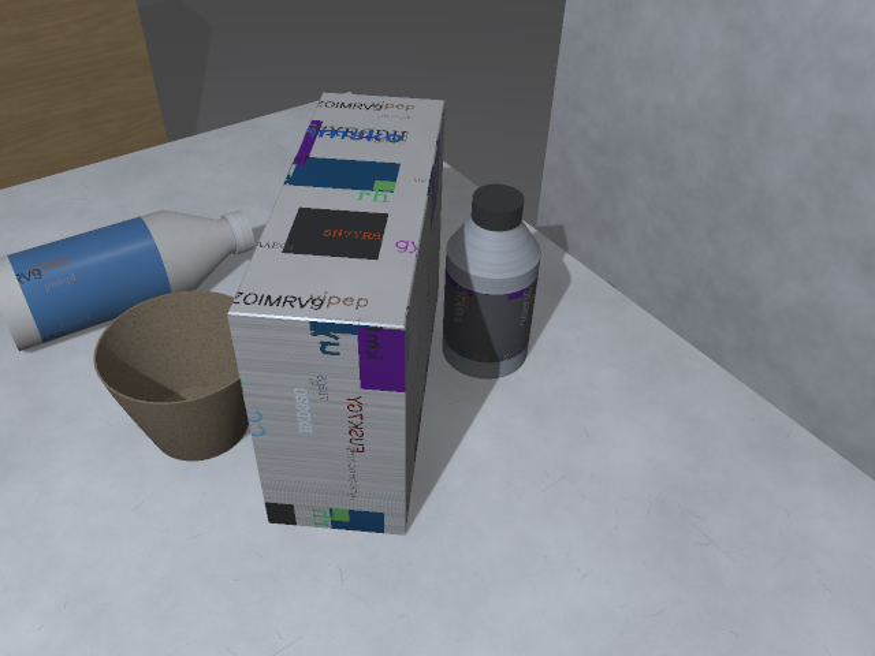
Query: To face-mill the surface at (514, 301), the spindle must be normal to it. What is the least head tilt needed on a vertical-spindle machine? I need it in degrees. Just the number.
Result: 90
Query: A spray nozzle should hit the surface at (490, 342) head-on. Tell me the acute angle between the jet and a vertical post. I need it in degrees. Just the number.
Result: 90
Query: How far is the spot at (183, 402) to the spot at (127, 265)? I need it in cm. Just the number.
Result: 15.4
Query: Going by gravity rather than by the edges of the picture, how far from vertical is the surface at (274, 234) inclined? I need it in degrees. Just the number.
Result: 90
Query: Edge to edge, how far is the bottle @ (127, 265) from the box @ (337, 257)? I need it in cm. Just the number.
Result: 6.0
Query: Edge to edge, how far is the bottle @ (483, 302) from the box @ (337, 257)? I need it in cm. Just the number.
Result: 0.7
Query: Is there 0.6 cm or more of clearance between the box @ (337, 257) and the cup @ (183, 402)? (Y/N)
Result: Y
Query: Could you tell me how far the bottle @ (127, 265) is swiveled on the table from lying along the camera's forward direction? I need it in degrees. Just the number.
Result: 56
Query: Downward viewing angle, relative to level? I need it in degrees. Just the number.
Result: 42
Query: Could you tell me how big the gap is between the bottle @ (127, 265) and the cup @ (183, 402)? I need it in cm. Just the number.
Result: 6.3
